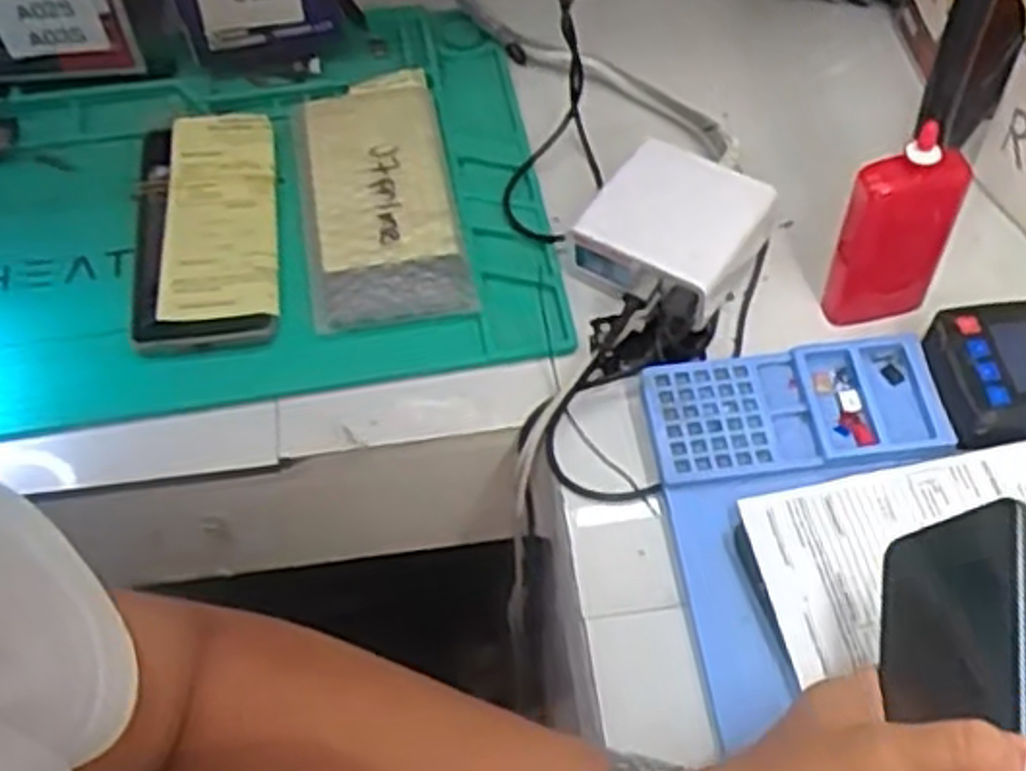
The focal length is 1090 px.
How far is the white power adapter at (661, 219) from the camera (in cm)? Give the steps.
Edges: (592, 199), (752, 266)
Actual size parallel to the image plane ≈ 9.7 cm
Size in pixels = √((752 − 592)² + (266 − 199)²) = 173 px
Depth = focal length × actual size ÷ size in pixels = 1090 × 9.7 ÷ 173 = 61.1 cm
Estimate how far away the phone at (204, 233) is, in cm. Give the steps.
Edges: (204, 115), (204, 348)
Actual size parallel to the image plane ≈ 13.3 cm
Size in pixels = 348 − 115 = 233 px
Depth = focal length × actual size ÷ size in pixels = 1090 × 13.3 ÷ 233 = 62.2 cm
